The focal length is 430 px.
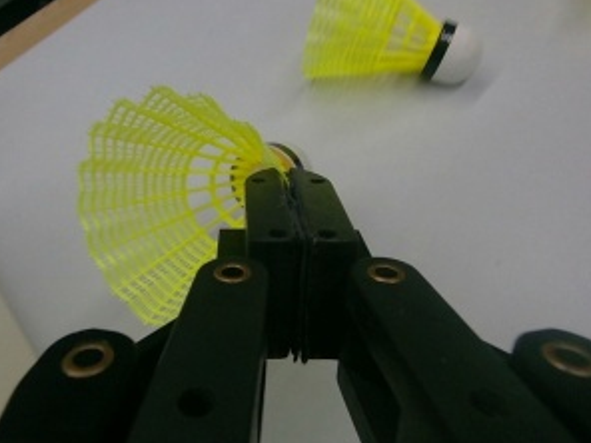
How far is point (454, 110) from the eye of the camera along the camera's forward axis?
8.51 inches

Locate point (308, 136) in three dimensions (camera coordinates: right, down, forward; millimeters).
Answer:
(6, -43, 222)

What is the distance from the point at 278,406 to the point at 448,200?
0.108m

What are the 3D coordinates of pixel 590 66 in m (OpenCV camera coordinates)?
(0.139, -0.073, 0.219)

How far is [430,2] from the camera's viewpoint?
0.874 ft

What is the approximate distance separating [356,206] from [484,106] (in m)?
0.082

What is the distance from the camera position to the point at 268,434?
0.487 ft

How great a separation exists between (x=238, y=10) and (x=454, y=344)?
0.292 m

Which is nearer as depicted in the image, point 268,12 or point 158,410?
point 158,410

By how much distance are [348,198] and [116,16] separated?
9.99 inches

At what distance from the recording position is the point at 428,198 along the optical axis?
191mm

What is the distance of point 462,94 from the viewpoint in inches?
8.72

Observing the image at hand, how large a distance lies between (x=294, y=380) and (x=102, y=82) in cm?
23.2

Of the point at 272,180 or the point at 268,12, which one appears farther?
the point at 268,12

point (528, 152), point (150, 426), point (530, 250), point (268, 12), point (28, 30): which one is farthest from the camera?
point (28, 30)

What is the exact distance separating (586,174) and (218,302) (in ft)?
0.582

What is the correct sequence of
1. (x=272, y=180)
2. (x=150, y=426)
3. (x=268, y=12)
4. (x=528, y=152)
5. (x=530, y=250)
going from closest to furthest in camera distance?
(x=150, y=426)
(x=272, y=180)
(x=530, y=250)
(x=528, y=152)
(x=268, y=12)

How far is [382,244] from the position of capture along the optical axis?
0.598ft

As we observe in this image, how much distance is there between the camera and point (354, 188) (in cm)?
20.0

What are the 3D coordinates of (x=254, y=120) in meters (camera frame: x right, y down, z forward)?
(-0.023, -0.055, 0.234)

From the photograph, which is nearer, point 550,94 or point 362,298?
point 362,298

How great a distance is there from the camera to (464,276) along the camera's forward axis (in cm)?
17.0

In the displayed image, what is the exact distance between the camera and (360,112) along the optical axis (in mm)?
225
